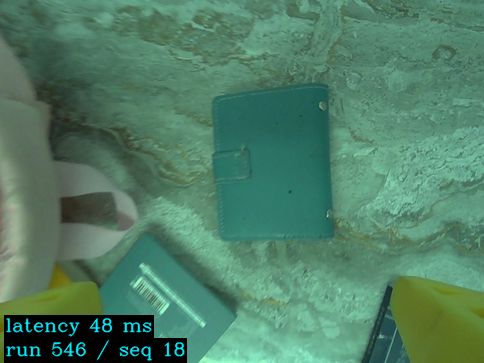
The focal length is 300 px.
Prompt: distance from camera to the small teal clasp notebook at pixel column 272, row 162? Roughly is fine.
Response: 0.20 m

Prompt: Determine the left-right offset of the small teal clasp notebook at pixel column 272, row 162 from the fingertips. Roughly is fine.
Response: right: 0.02 m

